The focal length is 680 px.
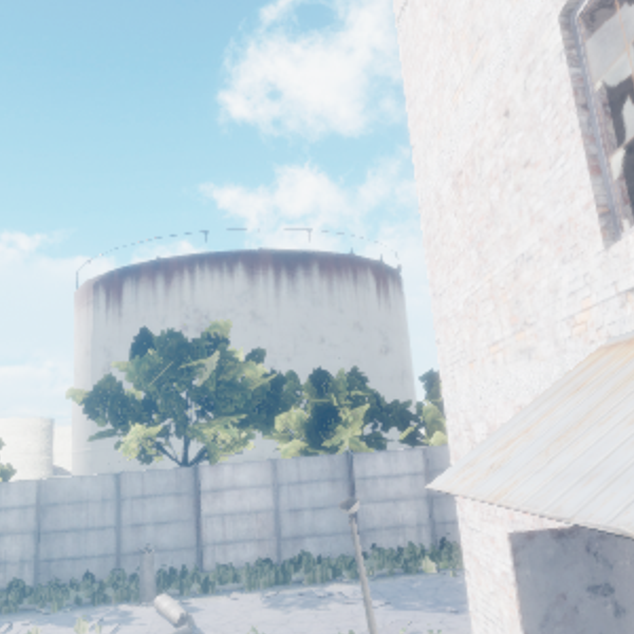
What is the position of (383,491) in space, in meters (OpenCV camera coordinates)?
(2.56, 6.45, 26.37)

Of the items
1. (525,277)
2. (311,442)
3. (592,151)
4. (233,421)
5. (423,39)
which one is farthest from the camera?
(311,442)

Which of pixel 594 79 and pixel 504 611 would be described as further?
pixel 504 611

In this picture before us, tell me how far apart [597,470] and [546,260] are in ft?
13.1

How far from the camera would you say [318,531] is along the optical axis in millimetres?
26117

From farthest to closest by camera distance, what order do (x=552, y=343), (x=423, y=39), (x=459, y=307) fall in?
(x=423, y=39)
(x=459, y=307)
(x=552, y=343)

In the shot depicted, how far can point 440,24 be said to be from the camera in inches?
374

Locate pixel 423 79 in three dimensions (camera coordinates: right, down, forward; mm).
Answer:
(1759, -3931, 10732)

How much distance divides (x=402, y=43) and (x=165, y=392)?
19.8 m

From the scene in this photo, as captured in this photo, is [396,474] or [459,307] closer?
[459,307]

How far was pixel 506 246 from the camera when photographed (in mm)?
7685

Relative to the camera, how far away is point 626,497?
97.8 inches

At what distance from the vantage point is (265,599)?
20236mm

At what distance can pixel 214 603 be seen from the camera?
20259 millimetres

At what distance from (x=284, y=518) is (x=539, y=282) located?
2110 centimetres

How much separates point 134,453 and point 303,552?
791 centimetres

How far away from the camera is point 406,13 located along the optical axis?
11.5m

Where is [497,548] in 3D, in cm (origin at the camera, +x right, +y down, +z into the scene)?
(233, 292, 900)

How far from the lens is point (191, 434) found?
28.0 metres

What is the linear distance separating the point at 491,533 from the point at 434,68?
6.71 metres

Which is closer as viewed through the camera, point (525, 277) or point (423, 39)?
point (525, 277)

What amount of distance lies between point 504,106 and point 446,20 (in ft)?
8.59

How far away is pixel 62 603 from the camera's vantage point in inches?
828
